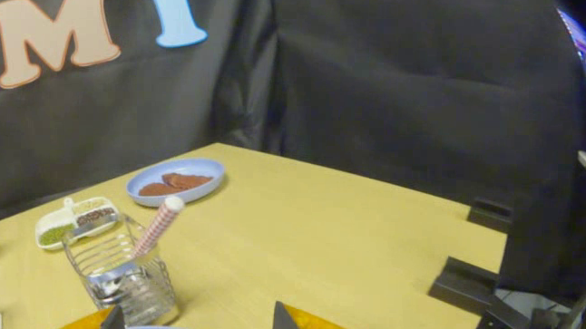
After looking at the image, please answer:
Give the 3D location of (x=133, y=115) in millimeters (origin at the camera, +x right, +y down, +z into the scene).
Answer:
(-464, -183, 790)

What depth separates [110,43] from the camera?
26.94 inches

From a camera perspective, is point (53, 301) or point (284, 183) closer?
point (53, 301)

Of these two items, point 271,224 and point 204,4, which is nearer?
point 271,224

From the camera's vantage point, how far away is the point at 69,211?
1.507ft

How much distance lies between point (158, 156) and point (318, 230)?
0.654 metres

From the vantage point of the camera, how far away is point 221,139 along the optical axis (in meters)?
1.004

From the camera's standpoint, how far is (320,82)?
3.276ft

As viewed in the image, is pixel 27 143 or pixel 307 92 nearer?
pixel 27 143

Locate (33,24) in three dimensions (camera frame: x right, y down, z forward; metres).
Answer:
(-0.646, -0.496, 0.493)

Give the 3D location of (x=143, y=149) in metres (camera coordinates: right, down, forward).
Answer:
(-0.453, -0.060, 0.831)

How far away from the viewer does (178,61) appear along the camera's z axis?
84.9 cm

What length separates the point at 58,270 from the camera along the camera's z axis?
29.9 centimetres

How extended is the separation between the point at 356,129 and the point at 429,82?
1.022ft

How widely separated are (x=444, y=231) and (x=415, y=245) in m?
0.067

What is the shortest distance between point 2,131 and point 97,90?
31.6cm

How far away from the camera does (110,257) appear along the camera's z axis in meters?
0.347

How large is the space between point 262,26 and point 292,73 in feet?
0.762

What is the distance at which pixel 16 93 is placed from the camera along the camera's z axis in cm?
52.2

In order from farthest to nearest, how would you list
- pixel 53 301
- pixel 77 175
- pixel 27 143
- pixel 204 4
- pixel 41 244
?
1. pixel 204 4
2. pixel 77 175
3. pixel 27 143
4. pixel 41 244
5. pixel 53 301

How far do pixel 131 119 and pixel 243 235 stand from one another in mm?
622

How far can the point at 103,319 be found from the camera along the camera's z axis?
0.314 feet

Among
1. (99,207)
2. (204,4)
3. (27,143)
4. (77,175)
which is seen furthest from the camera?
(204,4)
